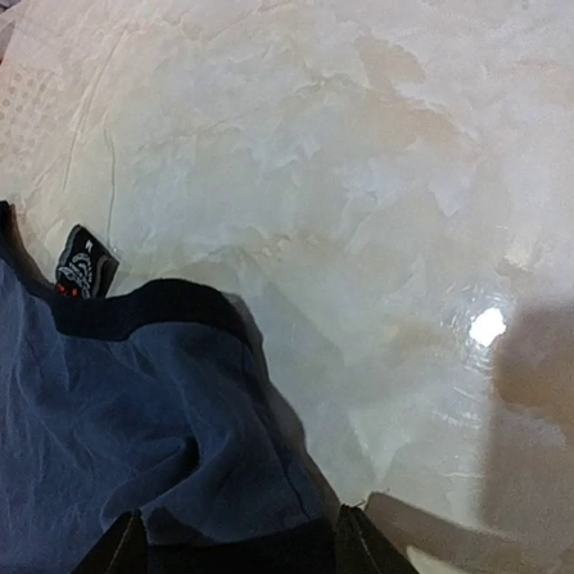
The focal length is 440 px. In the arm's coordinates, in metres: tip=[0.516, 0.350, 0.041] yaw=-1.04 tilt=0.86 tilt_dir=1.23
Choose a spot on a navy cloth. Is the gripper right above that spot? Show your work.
Navy cloth: pixel (86, 411)
Spot straight below the gripper: (275, 516)
Offset right in the picture ≈ -0.087 m
Offset up in the picture ≈ 0.026 m
Picture right, in the arm's axes = (cos(yaw), sin(yaw)) = (cos(-1.04), sin(-1.04)) = (0.506, -0.862)
Picture up, in the arm's axes = (-sin(yaw), cos(yaw)) = (0.862, 0.506)
Move = offset right · picture right + offset up · picture up = -0.087 · (0.506, -0.862) + 0.026 · (0.862, 0.506) = (-0.022, 0.088) m
New position = tip + move = (0.516, 0.350) + (-0.022, 0.088) = (0.494, 0.438) m
Length of the move = √((-0.022)² + 0.088²) = 0.091 m
Lined up (within 0.02 m)? 0.091 ≥ 0.02, so no
